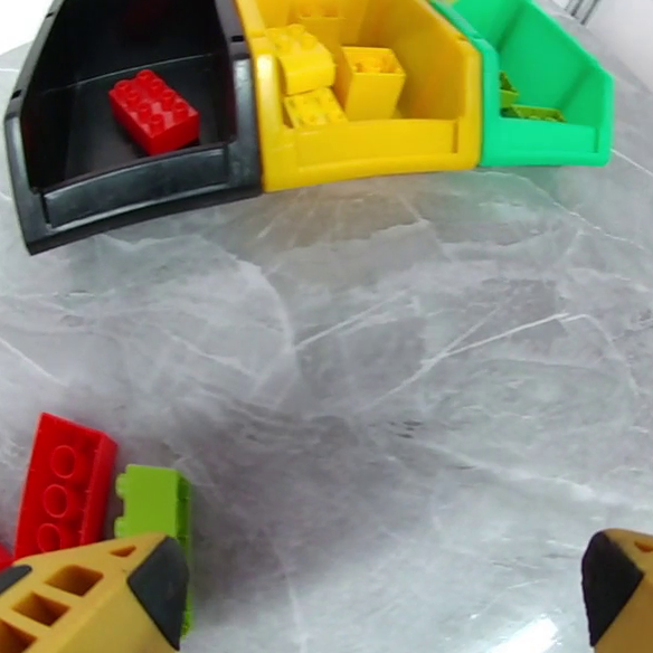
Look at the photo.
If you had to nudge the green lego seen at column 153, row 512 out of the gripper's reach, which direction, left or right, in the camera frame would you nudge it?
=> left
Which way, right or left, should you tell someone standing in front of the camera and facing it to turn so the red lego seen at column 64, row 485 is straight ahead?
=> right
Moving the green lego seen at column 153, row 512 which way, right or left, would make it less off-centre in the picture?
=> right
